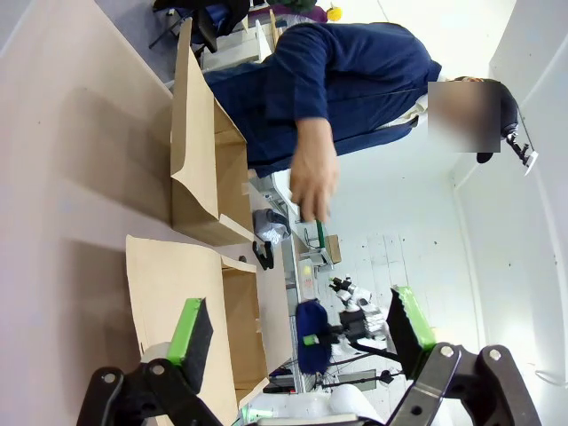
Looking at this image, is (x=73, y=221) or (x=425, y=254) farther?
(x=425, y=254)

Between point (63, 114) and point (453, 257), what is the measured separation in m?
4.16

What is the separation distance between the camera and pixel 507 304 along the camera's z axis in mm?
2716

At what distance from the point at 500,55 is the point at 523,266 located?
6.363ft

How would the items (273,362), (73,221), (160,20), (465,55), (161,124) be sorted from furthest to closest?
(465,55) → (160,20) → (273,362) → (161,124) → (73,221)

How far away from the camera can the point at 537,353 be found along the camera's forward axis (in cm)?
209.1

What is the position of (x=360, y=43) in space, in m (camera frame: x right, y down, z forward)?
(0.168, -0.380, 0.619)

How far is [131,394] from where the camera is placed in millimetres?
81

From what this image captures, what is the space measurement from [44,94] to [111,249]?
0.20 metres

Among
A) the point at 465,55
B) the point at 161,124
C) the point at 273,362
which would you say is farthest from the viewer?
the point at 465,55

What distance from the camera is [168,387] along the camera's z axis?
8.1cm

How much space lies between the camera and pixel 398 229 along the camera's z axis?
3.94m

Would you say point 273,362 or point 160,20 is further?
point 160,20

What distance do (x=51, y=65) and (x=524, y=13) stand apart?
280.2cm

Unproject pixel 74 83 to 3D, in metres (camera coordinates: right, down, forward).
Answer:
(-0.255, -0.163, 0.308)

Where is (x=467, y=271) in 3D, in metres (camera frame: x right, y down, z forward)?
(2.296, 0.666, 3.539)

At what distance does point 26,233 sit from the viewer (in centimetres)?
23.0

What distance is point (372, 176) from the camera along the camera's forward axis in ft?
13.52

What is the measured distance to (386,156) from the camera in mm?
3769

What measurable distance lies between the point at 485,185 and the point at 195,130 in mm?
3545

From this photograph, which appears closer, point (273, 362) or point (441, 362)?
point (441, 362)

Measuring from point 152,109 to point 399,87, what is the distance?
0.57 m

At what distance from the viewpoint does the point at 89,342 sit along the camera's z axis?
0.28 m
